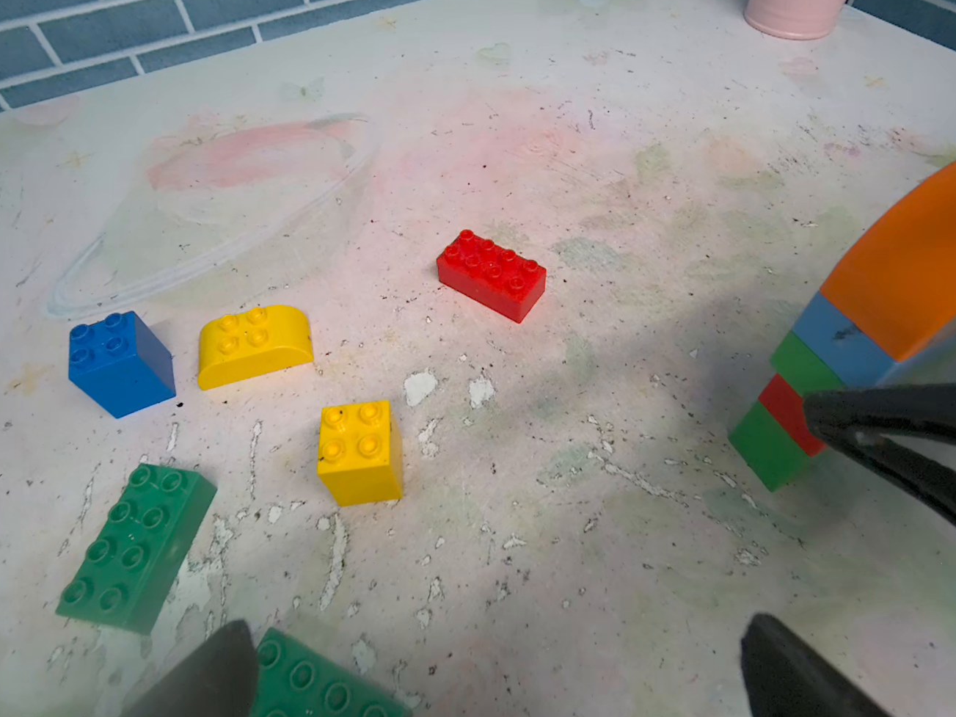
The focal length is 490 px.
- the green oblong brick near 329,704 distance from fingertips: 0.130 m.
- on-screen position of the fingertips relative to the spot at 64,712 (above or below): Above.
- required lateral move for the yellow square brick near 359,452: Left.
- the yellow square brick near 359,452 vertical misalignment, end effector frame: 0.052 m down.
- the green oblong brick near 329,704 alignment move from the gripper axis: 0.062 m left, then 0.105 m down.
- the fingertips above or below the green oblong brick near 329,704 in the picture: Above.
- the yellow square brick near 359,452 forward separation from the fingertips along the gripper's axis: 0.114 m.
